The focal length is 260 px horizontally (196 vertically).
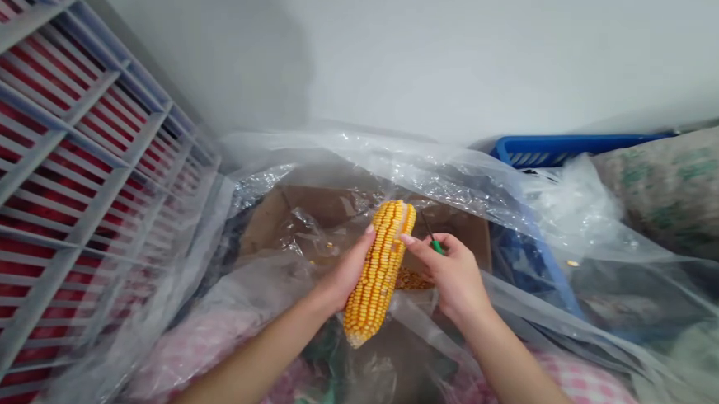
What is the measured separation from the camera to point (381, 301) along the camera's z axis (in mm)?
246

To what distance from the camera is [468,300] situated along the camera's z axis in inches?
8.34

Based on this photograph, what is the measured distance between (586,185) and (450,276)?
1.211 ft

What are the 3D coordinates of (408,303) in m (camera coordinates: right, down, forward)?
(0.078, 0.213, 0.386)

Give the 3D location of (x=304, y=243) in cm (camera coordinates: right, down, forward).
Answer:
(-10.4, 10.4, 48.2)

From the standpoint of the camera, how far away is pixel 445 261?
0.792 feet

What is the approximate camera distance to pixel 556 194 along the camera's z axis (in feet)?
1.392

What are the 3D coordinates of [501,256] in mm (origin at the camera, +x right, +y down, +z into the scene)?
(221, 113, 384)

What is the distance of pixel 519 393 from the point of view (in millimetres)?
173

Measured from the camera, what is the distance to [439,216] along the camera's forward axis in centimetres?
53.3

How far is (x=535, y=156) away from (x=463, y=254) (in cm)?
43.6

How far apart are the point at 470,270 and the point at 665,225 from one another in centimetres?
36.9

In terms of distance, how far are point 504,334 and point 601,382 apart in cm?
11.7

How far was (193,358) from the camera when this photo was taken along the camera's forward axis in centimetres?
23.2

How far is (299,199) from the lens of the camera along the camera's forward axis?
0.588m

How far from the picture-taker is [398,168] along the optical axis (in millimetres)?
342
